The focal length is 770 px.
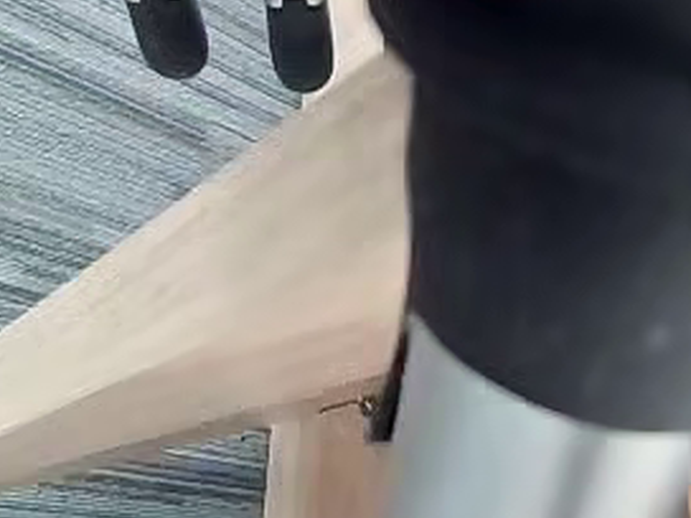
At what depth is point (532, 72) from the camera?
0.146 feet

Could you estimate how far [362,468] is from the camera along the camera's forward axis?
789mm

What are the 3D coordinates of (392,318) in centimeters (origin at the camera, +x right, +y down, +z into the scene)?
(0.6, 0.8, 10.1)

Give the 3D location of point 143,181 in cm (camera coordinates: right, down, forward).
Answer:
(-20.6, -8.2, 79.5)

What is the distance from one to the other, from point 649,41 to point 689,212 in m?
0.010

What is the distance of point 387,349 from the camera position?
114mm

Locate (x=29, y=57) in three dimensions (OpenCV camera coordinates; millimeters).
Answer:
(-306, -198, 754)

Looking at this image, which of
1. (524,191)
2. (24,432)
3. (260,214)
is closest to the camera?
(524,191)

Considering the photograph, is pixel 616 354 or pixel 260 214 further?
pixel 260 214

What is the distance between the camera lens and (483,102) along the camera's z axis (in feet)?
0.154

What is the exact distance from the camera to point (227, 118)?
0.890 m

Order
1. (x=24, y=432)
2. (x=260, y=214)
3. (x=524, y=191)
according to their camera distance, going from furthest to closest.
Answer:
(x=24, y=432) → (x=260, y=214) → (x=524, y=191)

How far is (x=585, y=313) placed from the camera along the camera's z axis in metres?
0.051

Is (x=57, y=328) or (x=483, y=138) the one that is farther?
(x=57, y=328)

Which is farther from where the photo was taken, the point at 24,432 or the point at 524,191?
the point at 24,432

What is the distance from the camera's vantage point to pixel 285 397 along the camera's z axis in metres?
0.142

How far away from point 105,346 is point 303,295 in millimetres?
49

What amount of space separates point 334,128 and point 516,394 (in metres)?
0.061

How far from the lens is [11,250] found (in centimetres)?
69.0

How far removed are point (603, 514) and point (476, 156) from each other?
3.3cm

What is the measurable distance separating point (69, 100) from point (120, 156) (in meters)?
0.072

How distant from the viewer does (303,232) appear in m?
0.106
